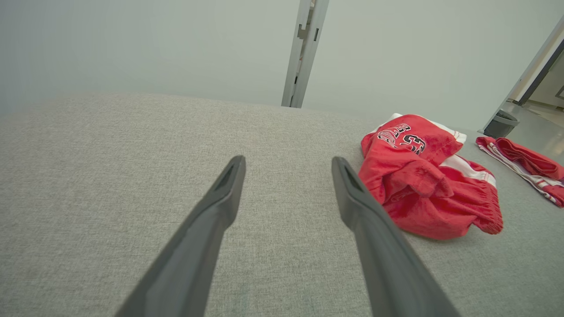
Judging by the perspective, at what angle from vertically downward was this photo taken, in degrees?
51
